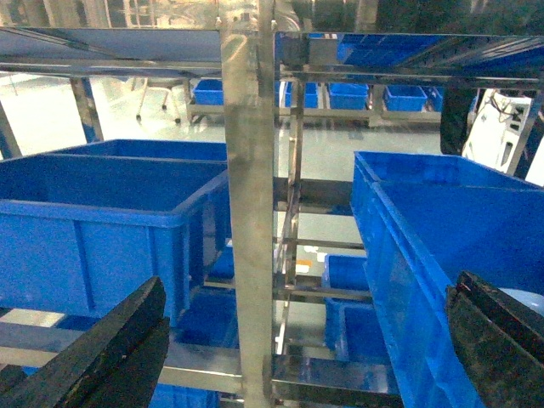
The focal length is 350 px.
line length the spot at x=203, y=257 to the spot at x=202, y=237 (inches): 1.6
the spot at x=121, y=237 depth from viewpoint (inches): 17.0
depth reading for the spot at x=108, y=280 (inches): 18.2
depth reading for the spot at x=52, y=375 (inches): 2.6
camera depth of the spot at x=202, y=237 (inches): 20.9
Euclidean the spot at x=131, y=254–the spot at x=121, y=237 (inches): 1.0
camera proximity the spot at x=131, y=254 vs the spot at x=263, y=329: spot at x=263, y=329
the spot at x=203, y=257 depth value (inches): 21.7
